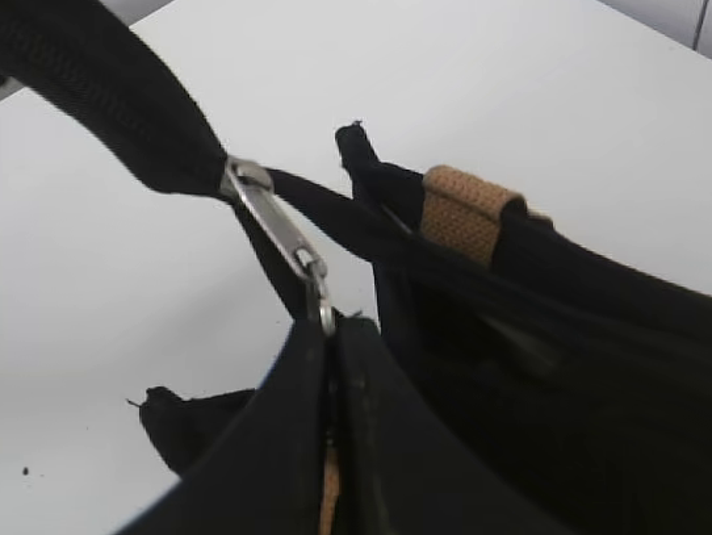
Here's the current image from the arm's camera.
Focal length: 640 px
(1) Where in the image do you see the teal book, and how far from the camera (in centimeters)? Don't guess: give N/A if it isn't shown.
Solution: N/A
(2) How much further from the lens than point (371,345) is point (662,183)? Round it.
Solution: Estimated 29 cm.
(3) Give me the range from the camera to point (225,126). Round it.
Solution: Around 50 cm.
(4) Which one is closer up, point (234,462) or the white tabletop at (76,330)? Don't guess: give N/A if it isn't shown.
Solution: Point (234,462) is nearer the lens.
